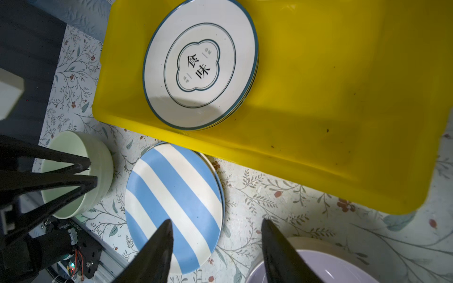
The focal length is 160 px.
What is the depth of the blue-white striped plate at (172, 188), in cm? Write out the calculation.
Physical span ≈ 20.0 cm
Edges: (131, 173), (218, 239)
Span in pixels = √((218 − 131)² + (239 − 173)²) = 109 px
Distance from the camera = focal length × physical span ÷ span in pixels = 160 × 20.0 ÷ 109 = 29.4 cm
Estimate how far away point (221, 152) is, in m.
0.158
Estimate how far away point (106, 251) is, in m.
0.344
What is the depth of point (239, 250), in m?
0.242
